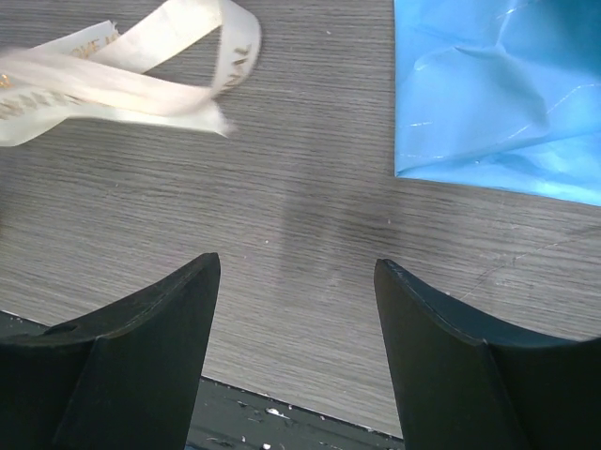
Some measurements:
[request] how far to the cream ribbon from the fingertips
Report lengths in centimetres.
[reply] 19.0 cm
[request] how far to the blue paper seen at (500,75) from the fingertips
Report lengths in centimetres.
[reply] 12.0 cm
